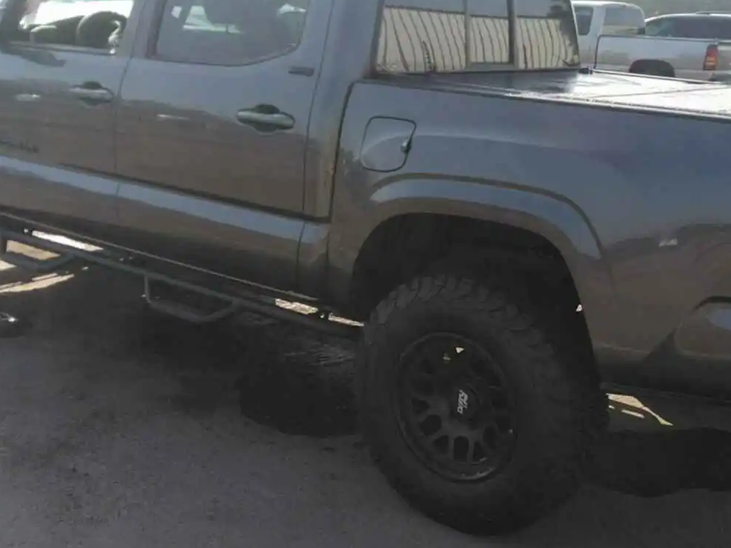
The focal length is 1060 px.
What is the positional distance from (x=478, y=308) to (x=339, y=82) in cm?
101

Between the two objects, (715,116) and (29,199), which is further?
(29,199)

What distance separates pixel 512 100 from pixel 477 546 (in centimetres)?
155

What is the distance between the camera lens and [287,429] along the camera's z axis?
15.3 feet

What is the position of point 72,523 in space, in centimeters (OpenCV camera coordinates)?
(-103, 88, 382)

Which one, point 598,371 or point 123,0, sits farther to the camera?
point 123,0

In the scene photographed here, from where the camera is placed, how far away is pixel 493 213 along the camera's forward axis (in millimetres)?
3505

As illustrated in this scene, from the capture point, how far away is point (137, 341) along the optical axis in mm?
5693

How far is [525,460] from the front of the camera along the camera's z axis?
3.53 meters

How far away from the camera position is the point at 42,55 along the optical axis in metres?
5.04

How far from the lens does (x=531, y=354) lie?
3484 mm

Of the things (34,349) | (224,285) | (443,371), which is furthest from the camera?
(34,349)

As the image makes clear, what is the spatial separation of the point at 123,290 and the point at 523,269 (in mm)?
3473

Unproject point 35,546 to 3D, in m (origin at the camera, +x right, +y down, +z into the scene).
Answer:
(-1.11, 0.92, 3.66)

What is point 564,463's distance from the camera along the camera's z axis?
349 centimetres

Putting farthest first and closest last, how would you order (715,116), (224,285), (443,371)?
(224,285) > (443,371) > (715,116)

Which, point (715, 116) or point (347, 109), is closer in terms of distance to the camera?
point (715, 116)

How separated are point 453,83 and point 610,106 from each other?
79cm

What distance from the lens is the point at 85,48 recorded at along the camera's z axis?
4.89m

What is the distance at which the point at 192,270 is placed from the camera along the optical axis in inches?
186

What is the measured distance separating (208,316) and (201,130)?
805 millimetres

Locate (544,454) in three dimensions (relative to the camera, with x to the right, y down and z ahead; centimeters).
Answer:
(59, 60, 348)

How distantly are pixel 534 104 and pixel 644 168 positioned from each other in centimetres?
45
